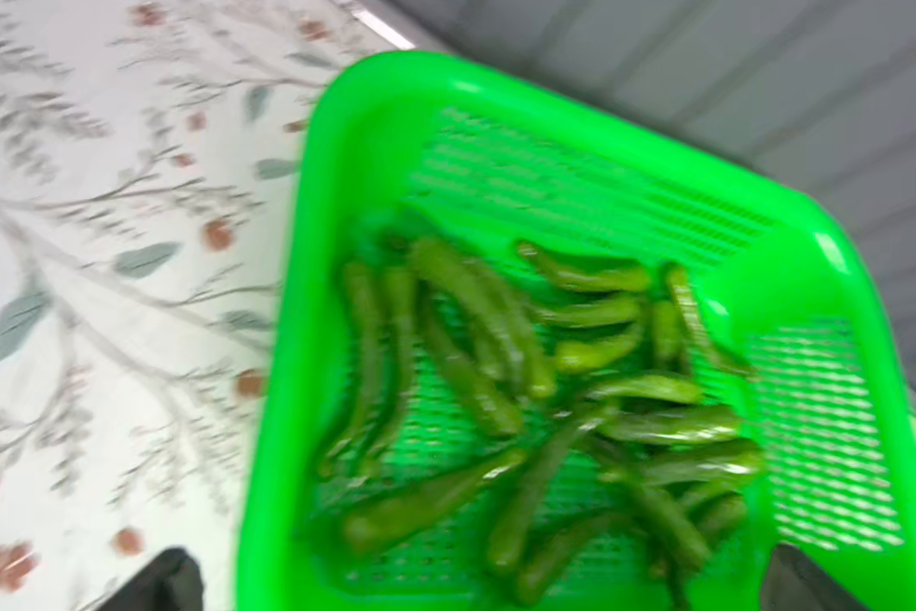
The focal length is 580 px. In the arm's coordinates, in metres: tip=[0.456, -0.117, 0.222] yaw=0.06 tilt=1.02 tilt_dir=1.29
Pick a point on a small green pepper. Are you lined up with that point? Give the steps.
Small green pepper: pixel (415, 508)
Spot straight below the gripper: (301, 567)
Offset right in the image ~ 0.065 m
Offset up in the image ~ 0.022 m
Image right, in the arm's axes = (cos(yaw), sin(yaw)) = (cos(0.06), sin(0.06)) = (0.998, 0.060)
Image up, in the arm's axes = (-sin(yaw), cos(yaw)) = (-0.060, 0.998)
Move = offset right * image right + offset up * image up = 0.065 * (0.998, 0.060) + 0.022 * (-0.060, 0.998) = (0.064, 0.026) m
Goal = tip + move = (0.456, -0.117) + (0.064, 0.026) = (0.520, -0.091) m
Distance to move = sqrt(0.064**2 + 0.026**2) = 0.069 m
Lined up (within 0.02 m)? 0.069 >= 0.02, so no
